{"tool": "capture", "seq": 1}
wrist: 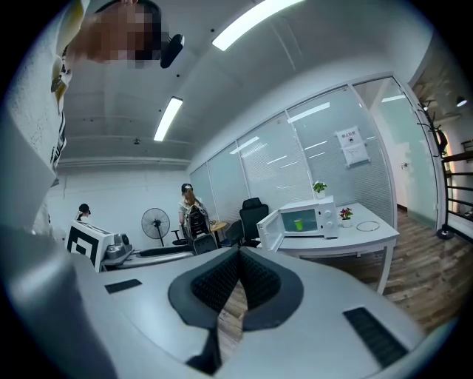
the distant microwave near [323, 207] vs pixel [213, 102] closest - The distant microwave near [323, 207].
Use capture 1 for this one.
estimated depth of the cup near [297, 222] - 3 ft.
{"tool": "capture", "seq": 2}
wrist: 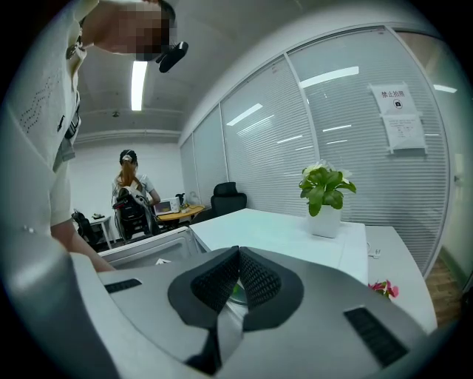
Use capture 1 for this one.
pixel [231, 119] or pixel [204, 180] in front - Pixel [231, 119].
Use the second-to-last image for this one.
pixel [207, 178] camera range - 10 ft.
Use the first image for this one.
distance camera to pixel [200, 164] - 11 ft.
